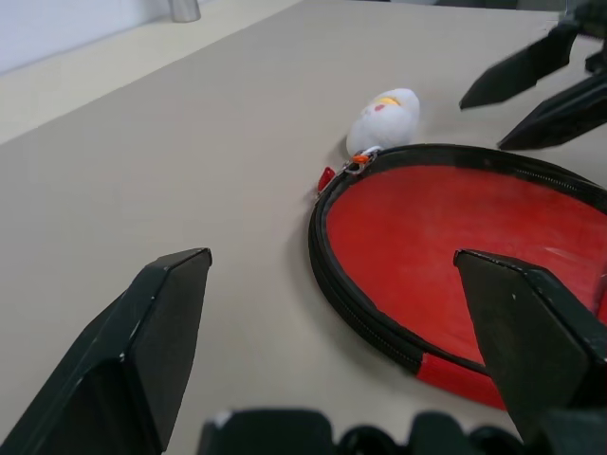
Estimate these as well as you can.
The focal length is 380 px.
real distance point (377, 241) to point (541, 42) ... 17.7 centimetres
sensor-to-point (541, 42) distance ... 24.5 centimetres
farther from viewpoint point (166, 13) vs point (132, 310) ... Point (166, 13)
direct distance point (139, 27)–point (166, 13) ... 7.2 centimetres
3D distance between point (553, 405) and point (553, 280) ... 2.3 centimetres
